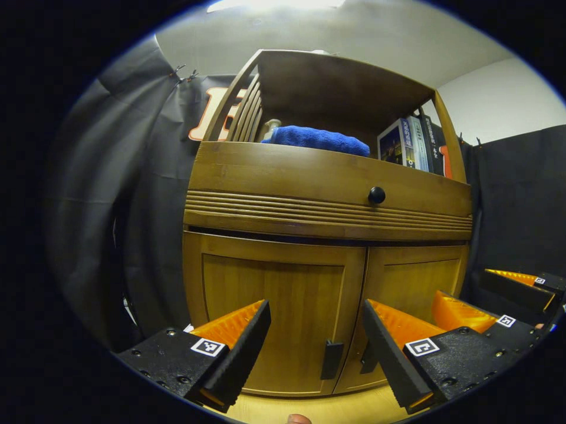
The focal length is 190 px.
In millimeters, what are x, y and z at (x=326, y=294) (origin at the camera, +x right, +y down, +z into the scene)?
(58, 136, 242)

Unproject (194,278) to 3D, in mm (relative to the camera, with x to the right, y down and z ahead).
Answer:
(-129, 103, 233)

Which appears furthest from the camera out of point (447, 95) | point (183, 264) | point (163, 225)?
point (447, 95)

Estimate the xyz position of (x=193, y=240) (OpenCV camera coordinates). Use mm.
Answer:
(-125, 43, 237)

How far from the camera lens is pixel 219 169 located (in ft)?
0.822

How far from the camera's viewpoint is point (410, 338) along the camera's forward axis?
0.213 ft

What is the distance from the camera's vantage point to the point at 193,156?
2.020 feet

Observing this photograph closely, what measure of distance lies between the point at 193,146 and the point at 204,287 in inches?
23.53

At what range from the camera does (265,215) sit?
0.240 meters

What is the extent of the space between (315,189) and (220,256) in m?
0.164

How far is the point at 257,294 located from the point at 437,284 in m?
0.319

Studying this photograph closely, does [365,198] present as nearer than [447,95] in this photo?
Yes

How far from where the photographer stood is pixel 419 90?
1.121ft

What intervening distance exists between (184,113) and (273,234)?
75.6 centimetres

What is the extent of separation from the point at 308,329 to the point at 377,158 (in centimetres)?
64.8

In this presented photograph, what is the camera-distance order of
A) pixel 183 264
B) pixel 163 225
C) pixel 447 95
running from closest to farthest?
pixel 183 264, pixel 163 225, pixel 447 95

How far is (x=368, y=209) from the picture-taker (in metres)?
0.242

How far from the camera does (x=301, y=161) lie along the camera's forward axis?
25.4cm

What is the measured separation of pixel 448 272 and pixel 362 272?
0.200 metres

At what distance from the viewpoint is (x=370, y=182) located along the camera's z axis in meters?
0.249

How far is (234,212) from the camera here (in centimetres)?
24.0

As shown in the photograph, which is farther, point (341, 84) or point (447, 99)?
point (447, 99)

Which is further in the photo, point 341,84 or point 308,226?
point 341,84
